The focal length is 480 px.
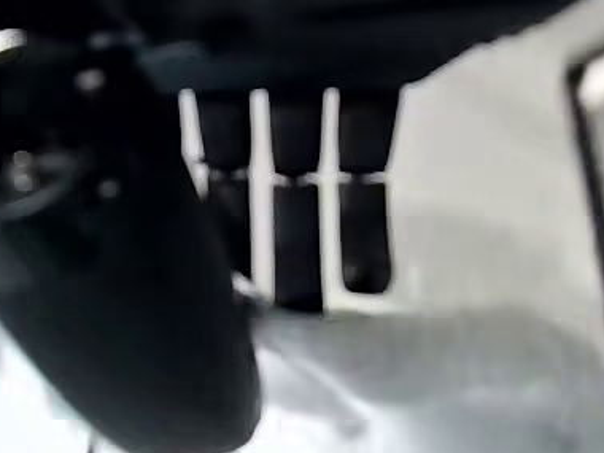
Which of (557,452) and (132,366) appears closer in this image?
(132,366)

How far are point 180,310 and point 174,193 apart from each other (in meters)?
0.018

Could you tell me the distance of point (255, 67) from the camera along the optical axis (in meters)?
0.075

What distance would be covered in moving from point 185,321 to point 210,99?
0.052 m

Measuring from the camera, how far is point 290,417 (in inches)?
4.35

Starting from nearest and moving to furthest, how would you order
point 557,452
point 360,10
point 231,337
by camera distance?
point 360,10, point 231,337, point 557,452

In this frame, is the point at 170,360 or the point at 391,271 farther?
the point at 391,271

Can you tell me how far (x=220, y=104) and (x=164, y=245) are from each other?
0.049 metres

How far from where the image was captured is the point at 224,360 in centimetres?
8.4

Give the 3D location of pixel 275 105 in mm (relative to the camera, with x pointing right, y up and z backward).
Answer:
(-6, 26, -103)

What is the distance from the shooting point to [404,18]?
59 mm

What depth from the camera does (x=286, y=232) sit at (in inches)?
4.74

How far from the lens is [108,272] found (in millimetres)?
63

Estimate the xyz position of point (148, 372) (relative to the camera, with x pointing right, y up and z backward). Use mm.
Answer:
(-24, -23, -75)

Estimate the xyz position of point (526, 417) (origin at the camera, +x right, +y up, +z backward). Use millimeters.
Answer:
(53, -45, -117)

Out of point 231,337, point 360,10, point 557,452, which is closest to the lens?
point 360,10

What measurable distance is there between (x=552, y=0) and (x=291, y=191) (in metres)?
0.071

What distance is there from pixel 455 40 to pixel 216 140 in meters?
0.063

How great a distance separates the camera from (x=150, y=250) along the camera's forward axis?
0.065 metres

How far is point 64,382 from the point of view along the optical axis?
7.4cm

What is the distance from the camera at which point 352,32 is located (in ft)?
0.202
